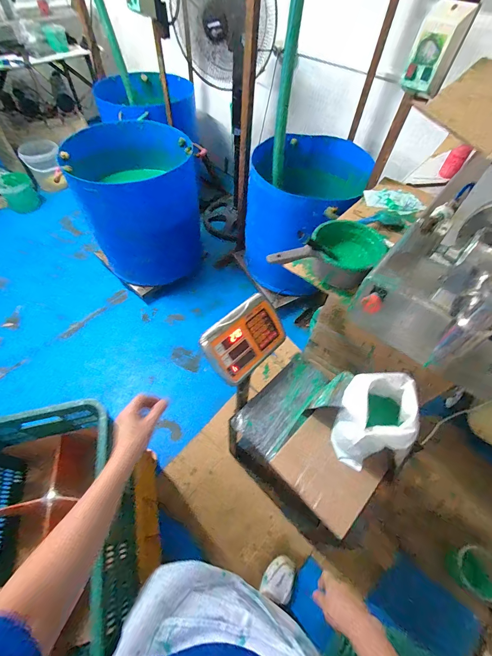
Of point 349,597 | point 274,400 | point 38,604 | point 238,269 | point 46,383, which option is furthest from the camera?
point 238,269

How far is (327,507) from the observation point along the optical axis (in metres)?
0.681

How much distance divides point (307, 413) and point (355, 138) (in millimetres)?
1389

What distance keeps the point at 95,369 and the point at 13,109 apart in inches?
79.40

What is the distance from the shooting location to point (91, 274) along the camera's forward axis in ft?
5.757

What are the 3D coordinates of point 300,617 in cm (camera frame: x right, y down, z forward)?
(17.7, 93.6, 90.8)

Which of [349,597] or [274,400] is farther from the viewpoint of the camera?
[274,400]

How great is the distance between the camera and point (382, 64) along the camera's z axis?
1195 mm

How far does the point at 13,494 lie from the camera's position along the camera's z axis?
0.807 meters

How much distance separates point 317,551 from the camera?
1033 mm

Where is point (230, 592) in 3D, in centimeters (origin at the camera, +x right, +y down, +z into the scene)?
(-2.9, 49.5, 52.7)

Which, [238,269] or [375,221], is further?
[238,269]

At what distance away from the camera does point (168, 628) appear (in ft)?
1.343

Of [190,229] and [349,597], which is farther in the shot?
[190,229]

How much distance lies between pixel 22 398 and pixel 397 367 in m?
1.582

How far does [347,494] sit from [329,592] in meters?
0.255

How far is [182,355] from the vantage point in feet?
4.610

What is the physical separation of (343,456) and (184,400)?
0.800 metres

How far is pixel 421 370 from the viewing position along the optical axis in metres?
0.867

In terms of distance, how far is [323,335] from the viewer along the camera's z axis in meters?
1.073

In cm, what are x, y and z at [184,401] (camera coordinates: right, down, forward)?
(-28.7, 34.6, 131.3)

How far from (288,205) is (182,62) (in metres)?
1.268

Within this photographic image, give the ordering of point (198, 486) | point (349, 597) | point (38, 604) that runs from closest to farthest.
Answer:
point (38, 604)
point (349, 597)
point (198, 486)
